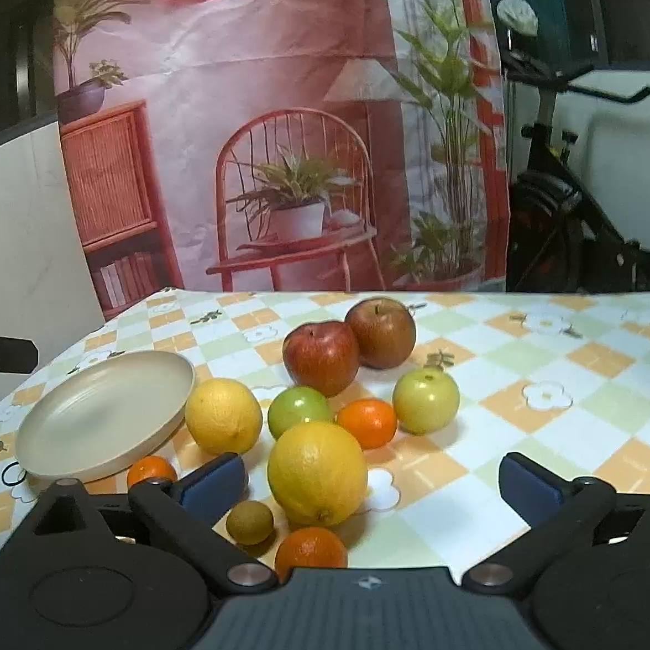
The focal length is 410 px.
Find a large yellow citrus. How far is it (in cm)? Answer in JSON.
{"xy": [315, 462], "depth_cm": 20.3}
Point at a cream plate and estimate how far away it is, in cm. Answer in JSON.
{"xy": [109, 415], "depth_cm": 33.2}
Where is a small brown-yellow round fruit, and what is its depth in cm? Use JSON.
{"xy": [250, 520], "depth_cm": 20.6}
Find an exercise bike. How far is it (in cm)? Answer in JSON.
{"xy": [564, 245], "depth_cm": 120.9}
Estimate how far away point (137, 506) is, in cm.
7.4
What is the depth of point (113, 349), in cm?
47.9
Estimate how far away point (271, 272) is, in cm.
99.2
